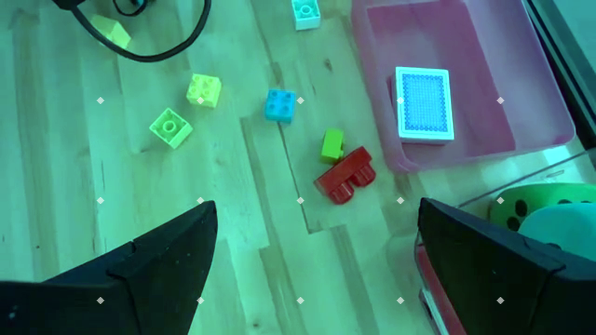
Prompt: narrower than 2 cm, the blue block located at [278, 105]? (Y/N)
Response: N

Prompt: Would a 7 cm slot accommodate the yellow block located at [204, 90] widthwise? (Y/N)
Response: Y

